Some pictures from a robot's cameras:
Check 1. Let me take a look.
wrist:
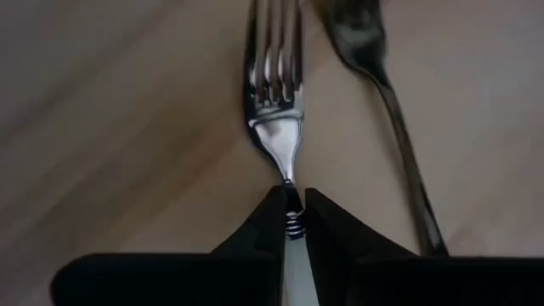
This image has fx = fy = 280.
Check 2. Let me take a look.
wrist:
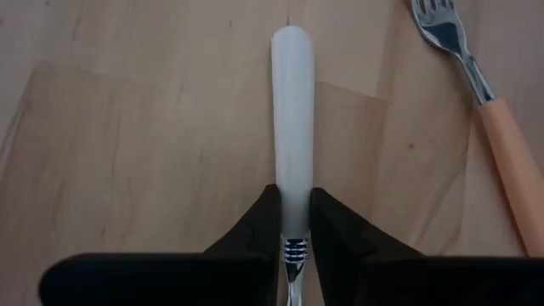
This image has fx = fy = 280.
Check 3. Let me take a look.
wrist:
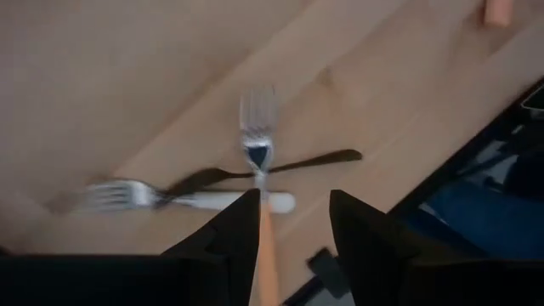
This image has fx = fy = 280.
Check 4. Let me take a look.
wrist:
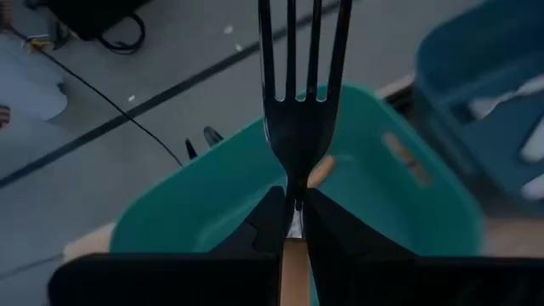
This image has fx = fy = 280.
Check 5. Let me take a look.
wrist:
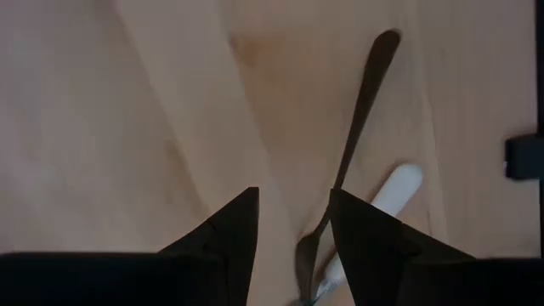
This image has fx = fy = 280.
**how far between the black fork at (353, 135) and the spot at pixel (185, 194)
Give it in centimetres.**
10.4 cm

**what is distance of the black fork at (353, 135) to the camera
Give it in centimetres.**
15.7 cm

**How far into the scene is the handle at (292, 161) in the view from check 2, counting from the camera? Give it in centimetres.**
8.2 cm

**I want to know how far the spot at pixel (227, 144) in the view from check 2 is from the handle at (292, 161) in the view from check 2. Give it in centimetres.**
2.0 cm

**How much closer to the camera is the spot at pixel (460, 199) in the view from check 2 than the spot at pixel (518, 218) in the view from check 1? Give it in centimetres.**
4.1 cm

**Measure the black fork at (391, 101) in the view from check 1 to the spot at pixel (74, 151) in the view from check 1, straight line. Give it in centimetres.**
10.7 cm

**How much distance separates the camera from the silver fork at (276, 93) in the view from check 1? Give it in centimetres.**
8.8 cm

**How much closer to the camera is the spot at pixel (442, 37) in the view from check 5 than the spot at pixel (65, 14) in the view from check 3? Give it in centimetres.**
3.3 cm

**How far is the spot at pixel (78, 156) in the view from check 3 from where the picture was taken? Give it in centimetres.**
20.0 cm

